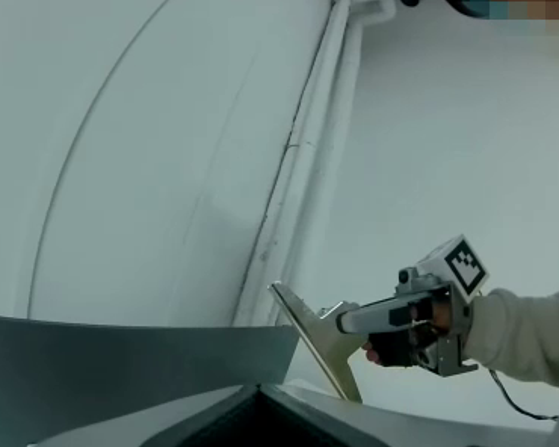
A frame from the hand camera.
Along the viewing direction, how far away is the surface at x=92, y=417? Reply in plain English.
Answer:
Measured from the camera, the surface at x=92, y=417 is 19.7 cm away.
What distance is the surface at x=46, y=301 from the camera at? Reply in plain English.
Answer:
The distance from the camera to the surface at x=46, y=301 is 24.5 cm.
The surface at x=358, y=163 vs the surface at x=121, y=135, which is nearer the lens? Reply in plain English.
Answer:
Of the surface at x=358, y=163 and the surface at x=121, y=135, the lower depth value goes to the surface at x=121, y=135.
